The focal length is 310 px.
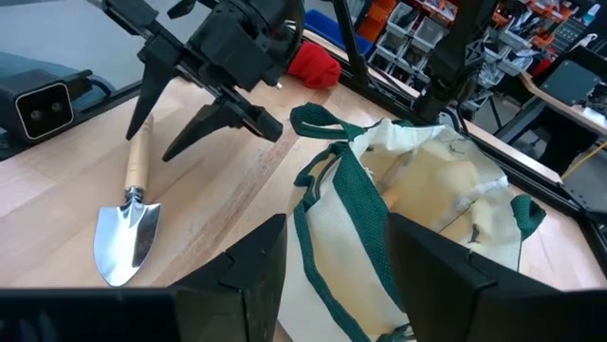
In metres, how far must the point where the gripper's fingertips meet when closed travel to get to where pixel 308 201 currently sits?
0.084

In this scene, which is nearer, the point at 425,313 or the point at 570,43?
the point at 425,313

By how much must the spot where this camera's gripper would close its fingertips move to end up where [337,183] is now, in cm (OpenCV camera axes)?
(0.9, -1.2, 7.3)

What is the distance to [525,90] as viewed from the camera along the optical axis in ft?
6.343

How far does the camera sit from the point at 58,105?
0.880 ft

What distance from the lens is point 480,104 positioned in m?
1.957

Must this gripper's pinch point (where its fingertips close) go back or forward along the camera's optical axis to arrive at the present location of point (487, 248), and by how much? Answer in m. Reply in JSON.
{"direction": "forward", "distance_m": 0.113}

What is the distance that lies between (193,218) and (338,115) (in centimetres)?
31.1

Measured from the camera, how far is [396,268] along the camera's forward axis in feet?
0.308

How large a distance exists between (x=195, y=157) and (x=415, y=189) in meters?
0.230

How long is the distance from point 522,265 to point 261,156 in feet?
1.288

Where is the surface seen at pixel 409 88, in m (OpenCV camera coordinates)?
(0.244, -0.193, 0.711)

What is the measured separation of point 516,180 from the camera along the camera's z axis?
0.593m

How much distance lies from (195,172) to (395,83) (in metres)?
0.547

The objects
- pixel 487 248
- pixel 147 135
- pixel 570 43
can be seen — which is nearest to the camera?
pixel 487 248

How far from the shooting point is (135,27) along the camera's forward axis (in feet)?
0.784

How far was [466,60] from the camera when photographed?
50.2cm

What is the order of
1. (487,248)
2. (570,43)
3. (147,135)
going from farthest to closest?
(570,43), (147,135), (487,248)

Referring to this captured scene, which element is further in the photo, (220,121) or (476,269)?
(220,121)

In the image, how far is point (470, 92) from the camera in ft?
1.807

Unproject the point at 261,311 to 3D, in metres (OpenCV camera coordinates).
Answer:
(-0.010, 0.032, 0.071)

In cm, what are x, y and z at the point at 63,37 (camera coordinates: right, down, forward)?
(-127.2, -70.8, 160.1)

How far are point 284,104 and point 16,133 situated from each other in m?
0.310

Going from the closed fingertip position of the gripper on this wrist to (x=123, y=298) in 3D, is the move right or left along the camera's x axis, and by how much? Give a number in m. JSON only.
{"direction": "left", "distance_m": 0.031}

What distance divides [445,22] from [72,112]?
82.28 inches

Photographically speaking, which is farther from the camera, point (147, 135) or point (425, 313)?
point (147, 135)

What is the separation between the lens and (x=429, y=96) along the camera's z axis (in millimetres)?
568
